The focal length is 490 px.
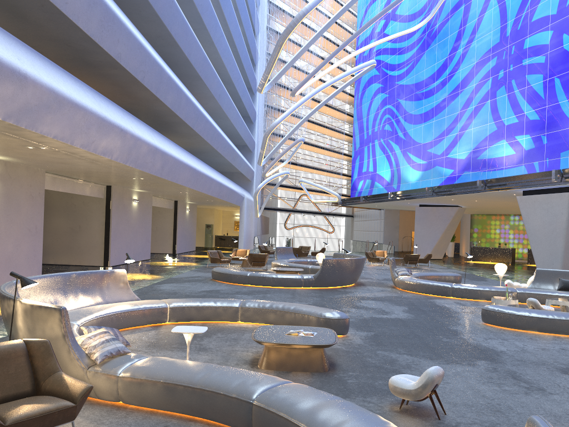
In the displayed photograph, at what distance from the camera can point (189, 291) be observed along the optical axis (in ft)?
45.6

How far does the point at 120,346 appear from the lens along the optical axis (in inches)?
210

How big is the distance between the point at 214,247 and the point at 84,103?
3361cm

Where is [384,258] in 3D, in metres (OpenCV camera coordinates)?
(5.67, 1.58, 27.82)

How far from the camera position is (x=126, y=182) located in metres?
19.0

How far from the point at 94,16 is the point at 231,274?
331 inches

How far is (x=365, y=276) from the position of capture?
20.6 metres

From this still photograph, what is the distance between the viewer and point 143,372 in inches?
194

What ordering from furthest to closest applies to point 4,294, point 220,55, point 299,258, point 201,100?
1. point 299,258
2. point 201,100
3. point 220,55
4. point 4,294

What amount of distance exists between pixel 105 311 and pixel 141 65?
8.38 m

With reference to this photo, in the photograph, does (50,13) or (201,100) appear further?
(201,100)

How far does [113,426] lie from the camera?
4521 millimetres

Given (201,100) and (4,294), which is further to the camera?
(201,100)

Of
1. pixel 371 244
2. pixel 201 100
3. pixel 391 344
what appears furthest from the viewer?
pixel 371 244

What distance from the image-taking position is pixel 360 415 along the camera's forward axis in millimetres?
3870

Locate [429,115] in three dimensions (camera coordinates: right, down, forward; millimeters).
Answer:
(9769, -7725, 33110)

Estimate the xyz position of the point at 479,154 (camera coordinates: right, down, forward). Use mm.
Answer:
(11023, -4302, 27873)

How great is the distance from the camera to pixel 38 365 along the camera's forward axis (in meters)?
4.48

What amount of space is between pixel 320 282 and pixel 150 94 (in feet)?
31.5

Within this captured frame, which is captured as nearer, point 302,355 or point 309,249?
point 302,355

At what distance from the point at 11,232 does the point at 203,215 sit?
3045cm

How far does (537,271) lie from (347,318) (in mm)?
8473

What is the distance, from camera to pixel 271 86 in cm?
2493
